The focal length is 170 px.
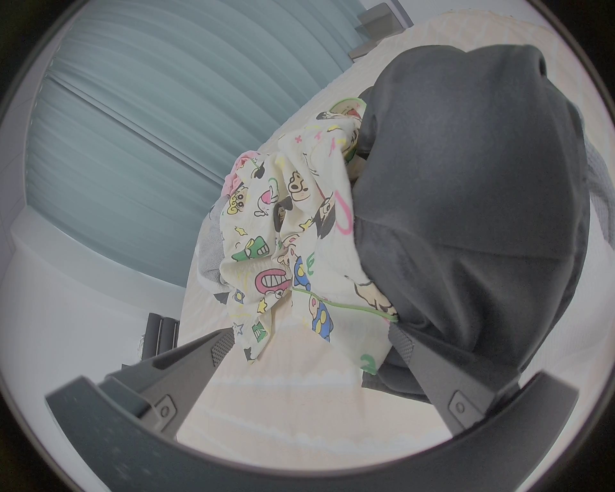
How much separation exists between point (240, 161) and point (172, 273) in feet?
6.878

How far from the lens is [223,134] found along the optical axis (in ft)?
3.113

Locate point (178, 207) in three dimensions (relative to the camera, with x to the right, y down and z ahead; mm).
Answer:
(-1137, -348, 1222)

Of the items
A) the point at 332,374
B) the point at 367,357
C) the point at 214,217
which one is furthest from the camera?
the point at 214,217

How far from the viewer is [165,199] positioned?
112.6 cm

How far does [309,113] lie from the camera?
0.562 m

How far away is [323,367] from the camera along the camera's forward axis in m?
0.154

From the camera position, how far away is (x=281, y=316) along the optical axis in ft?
0.744

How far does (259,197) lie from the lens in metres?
0.211

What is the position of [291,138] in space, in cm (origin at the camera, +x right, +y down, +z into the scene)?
(-1.7, -12.1, 16.7)

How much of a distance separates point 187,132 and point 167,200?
24.22 inches

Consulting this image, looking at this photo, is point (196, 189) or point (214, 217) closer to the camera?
point (214, 217)

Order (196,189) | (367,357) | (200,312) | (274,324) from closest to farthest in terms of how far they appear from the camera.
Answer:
1. (367,357)
2. (274,324)
3. (200,312)
4. (196,189)

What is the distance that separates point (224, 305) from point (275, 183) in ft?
1.033

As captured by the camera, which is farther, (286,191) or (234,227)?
(234,227)

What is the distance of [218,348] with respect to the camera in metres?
0.074

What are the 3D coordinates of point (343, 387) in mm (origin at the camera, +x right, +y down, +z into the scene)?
(36, 139, 131)

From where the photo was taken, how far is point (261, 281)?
20.0 centimetres

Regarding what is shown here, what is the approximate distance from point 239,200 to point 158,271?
2.212m

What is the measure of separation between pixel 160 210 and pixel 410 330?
1.800 metres

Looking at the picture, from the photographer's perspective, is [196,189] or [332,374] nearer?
[332,374]

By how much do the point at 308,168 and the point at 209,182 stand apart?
1.350 m

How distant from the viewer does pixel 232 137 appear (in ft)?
3.237
